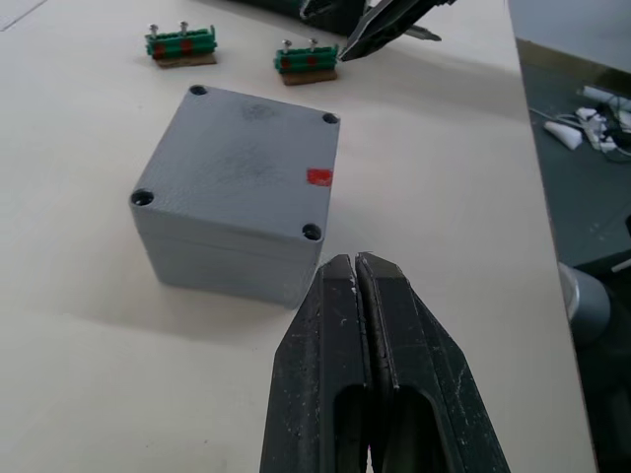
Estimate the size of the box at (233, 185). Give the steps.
Real size ≈ 9.2 cm
Edge pixels: (212, 291), (251, 96)
Apparent size = √((251 - 212)² + (291 - 96)²) = 199 px
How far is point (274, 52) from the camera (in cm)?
30.7
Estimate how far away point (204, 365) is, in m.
0.17
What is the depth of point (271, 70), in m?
0.29
